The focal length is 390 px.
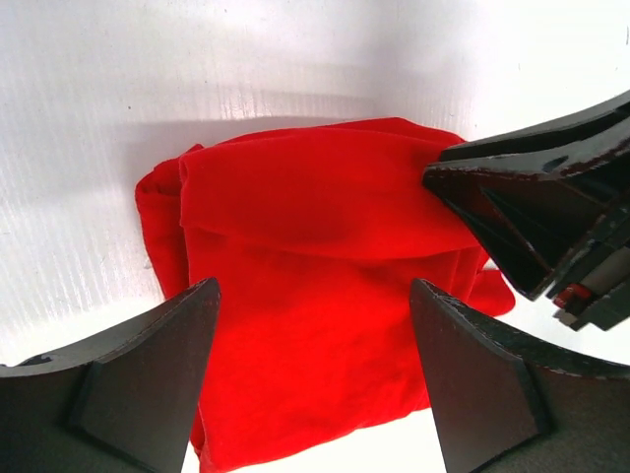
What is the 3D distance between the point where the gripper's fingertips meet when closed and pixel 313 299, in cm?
5.5

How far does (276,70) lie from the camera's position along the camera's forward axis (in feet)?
0.66

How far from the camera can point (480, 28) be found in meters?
0.24

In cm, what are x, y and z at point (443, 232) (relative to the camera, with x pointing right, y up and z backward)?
(7.3, 0.8, -20.7)

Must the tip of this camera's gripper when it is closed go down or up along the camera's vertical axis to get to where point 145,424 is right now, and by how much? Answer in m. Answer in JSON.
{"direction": "down", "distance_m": 0.023}

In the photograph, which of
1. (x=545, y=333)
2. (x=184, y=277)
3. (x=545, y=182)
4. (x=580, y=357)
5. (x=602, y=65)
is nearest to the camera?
(x=580, y=357)

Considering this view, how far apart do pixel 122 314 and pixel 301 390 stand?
11.2cm

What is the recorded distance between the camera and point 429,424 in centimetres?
36.4

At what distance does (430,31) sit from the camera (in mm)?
227

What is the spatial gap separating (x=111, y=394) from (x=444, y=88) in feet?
0.82

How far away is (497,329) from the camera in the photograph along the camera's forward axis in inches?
3.58

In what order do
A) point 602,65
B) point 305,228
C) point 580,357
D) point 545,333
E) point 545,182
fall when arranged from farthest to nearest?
1. point 545,333
2. point 602,65
3. point 305,228
4. point 545,182
5. point 580,357

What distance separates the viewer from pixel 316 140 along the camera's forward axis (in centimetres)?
17.8

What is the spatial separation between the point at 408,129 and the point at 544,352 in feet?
0.58

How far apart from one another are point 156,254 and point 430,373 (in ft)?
0.48

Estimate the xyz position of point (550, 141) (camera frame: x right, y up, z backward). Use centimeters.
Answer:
(10.0, 4.4, -15.4)

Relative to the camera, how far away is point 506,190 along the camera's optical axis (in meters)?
0.15

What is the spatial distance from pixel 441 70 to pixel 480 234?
12.0 cm

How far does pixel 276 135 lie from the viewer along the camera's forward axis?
0.20 meters

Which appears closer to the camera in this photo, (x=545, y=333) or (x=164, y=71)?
(x=164, y=71)

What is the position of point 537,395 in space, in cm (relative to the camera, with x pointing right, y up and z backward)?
(3.8, -2.5, -6.2)

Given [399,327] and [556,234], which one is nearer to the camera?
[556,234]

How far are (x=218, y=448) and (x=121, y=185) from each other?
15.4 centimetres

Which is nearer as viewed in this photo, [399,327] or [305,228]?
[305,228]

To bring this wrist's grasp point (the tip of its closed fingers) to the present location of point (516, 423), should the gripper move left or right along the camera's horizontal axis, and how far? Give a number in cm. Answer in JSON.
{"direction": "right", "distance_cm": 4.0}

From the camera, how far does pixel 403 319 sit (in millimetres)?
241

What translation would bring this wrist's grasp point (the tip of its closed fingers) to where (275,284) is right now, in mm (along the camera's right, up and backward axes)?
(-16, -2, -40)
